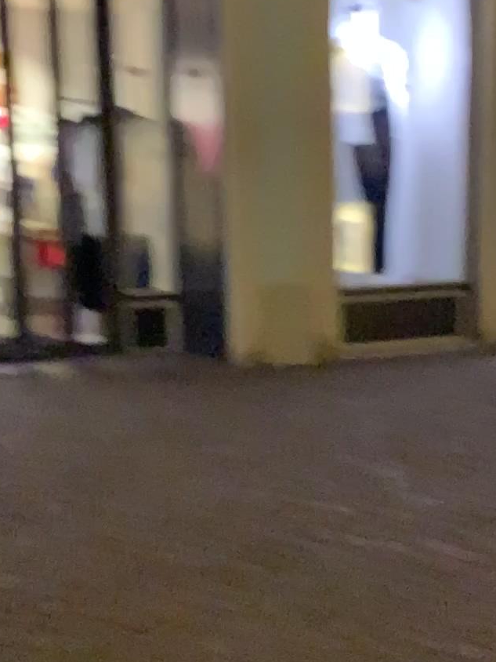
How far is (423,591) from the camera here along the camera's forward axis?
11.2ft

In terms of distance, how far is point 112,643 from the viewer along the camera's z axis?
9.89ft

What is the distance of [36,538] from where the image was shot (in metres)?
3.70

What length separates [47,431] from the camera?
486cm

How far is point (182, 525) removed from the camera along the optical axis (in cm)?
388
